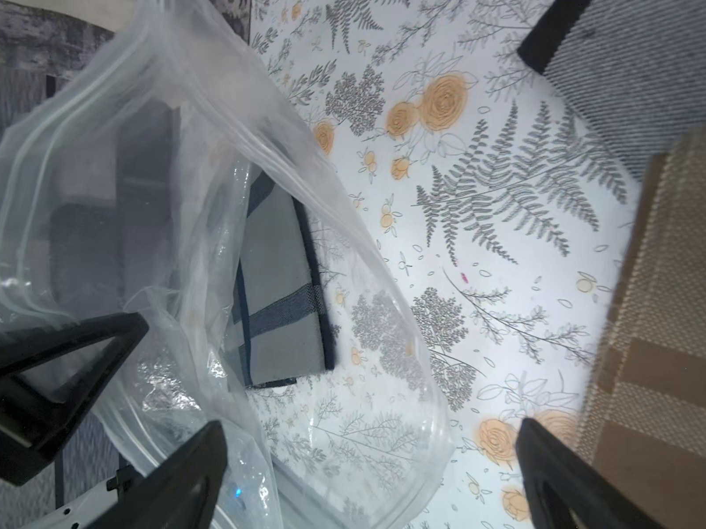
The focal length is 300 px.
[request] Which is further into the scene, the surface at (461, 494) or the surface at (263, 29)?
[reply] surface at (263, 29)
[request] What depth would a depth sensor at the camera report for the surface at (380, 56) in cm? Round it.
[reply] 27
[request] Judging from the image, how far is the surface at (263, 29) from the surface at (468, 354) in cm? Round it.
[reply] 46
